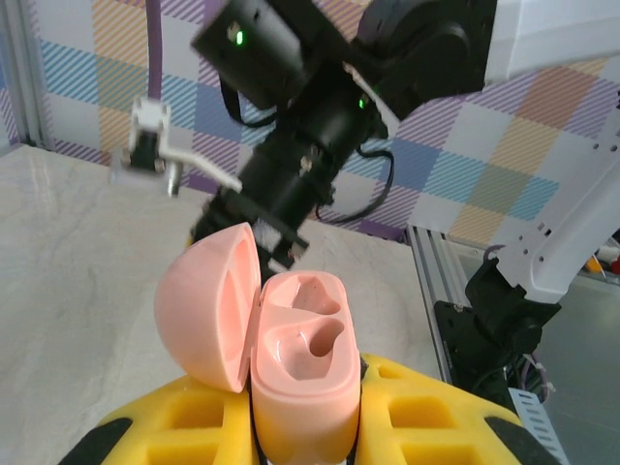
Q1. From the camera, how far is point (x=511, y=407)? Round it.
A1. Approximately 45 centimetres.

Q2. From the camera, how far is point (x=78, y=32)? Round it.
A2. Approximately 62 centimetres.

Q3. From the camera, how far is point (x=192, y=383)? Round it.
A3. Approximately 7 centimetres.

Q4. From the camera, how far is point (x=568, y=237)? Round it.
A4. Approximately 36 centimetres.

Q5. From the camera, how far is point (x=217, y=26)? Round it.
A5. Approximately 20 centimetres.

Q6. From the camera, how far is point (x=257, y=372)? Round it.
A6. Approximately 6 centimetres.

